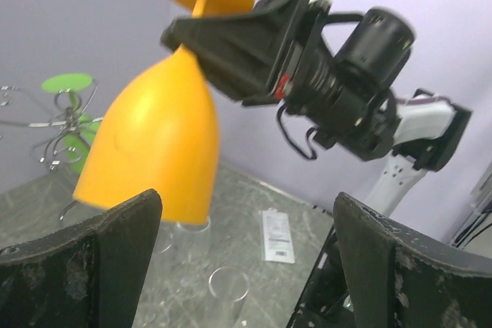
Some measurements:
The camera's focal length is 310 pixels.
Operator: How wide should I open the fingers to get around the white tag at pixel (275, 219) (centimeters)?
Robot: 7.2cm
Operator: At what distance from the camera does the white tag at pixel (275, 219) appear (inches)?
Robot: 33.0in
